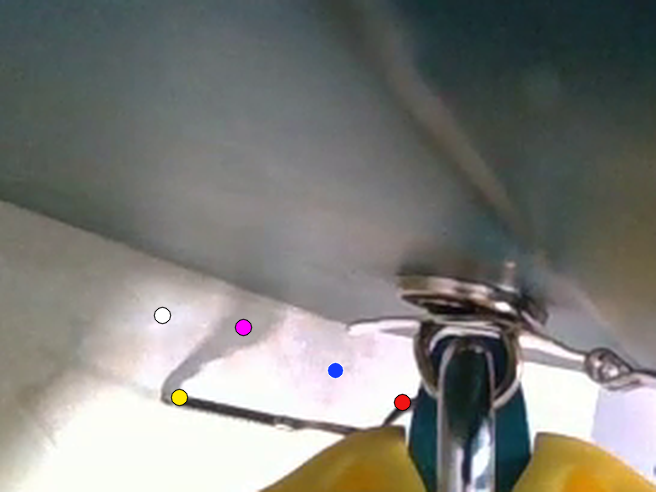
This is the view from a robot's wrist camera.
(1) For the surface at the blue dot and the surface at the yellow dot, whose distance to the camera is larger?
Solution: surface at the blue dot
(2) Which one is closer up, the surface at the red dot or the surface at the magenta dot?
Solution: surface at the magenta dot
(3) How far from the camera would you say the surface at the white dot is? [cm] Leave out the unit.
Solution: 12.2
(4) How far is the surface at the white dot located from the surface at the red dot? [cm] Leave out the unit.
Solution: 10.0
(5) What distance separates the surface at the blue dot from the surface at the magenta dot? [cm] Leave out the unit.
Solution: 3.9
